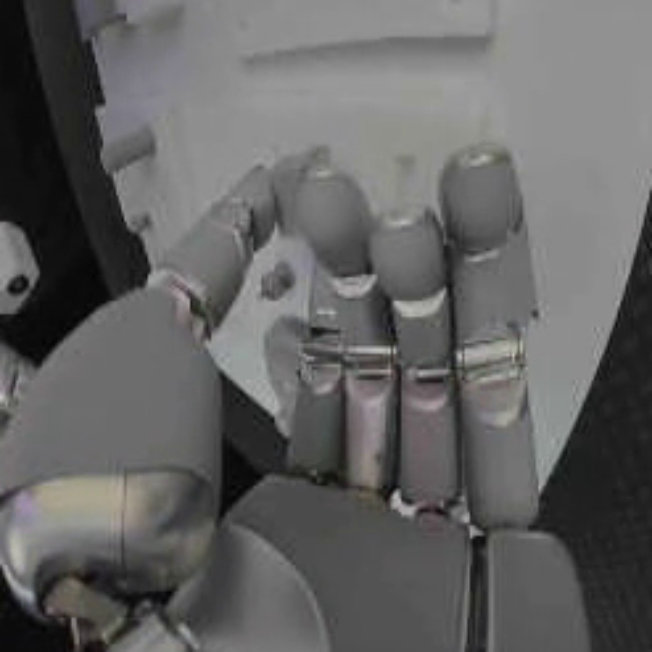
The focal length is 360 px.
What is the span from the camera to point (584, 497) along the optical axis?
0.143 m

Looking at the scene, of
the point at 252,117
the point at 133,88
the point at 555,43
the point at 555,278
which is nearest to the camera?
the point at 555,43

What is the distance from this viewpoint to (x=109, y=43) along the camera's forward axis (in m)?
0.213

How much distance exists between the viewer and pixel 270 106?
0.142m

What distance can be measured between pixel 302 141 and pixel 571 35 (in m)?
0.102

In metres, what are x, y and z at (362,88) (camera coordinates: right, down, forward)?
(0.015, -0.069, 0.120)

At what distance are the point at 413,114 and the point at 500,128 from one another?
0.091 feet

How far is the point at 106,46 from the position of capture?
217 millimetres

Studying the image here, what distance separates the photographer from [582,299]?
0.348 feet

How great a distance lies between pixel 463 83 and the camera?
9.8 cm

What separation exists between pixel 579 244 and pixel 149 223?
0.932ft

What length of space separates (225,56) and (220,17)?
0.052ft

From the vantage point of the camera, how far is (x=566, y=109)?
3.23 inches

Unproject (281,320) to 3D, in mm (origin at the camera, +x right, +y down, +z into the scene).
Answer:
(-26, -3, 210)

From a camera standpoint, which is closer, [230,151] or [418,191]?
[418,191]

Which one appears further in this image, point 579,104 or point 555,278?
point 555,278

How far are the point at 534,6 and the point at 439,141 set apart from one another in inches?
1.71

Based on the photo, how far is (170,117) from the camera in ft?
0.609

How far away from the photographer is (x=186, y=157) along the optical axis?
20.0cm

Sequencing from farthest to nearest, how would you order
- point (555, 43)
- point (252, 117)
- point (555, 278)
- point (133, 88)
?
point (133, 88) > point (252, 117) > point (555, 278) > point (555, 43)

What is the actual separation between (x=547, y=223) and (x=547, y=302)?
0.96 inches

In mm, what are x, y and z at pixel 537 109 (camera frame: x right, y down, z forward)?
(63, -48, 88)
